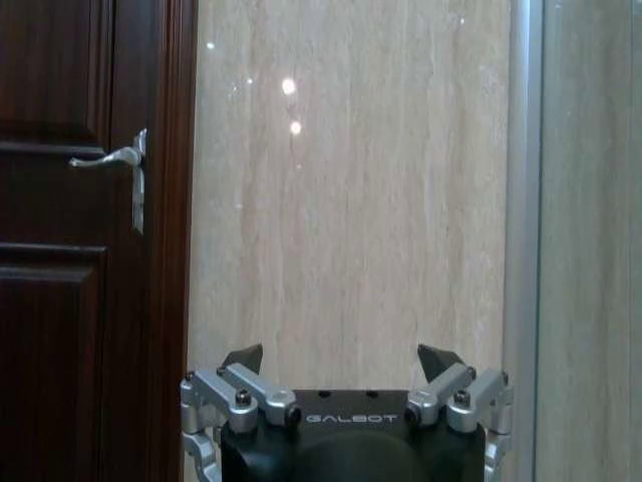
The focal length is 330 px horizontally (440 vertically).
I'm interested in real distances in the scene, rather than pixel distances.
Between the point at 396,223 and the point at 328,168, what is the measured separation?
0.411 feet

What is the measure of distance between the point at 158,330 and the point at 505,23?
0.650 metres

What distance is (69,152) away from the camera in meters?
0.583

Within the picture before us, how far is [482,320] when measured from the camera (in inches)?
20.40

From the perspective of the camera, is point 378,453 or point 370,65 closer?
point 378,453

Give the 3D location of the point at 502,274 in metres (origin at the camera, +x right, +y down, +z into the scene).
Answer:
(0.281, 0.035, 0.519)

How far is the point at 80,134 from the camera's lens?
1.918 feet

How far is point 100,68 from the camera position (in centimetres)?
58.7

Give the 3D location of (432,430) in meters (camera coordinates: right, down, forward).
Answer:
(0.043, 0.055, 0.129)

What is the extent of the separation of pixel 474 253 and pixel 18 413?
0.813 meters

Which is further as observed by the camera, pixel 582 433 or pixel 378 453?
pixel 582 433

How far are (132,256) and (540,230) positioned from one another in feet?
2.229

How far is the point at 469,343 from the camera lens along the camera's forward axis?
51.7cm

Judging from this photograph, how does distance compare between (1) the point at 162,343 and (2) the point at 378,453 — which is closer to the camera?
(2) the point at 378,453

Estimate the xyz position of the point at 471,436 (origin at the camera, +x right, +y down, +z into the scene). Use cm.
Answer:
(5.9, 5.8, 13.2)

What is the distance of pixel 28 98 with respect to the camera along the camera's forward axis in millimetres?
581

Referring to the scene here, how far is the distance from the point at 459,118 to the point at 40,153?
2.389 feet

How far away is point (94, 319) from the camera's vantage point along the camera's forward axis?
0.583 m

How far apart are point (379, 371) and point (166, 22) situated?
0.512 meters

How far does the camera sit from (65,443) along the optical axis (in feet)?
1.902

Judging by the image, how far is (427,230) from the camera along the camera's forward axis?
517mm
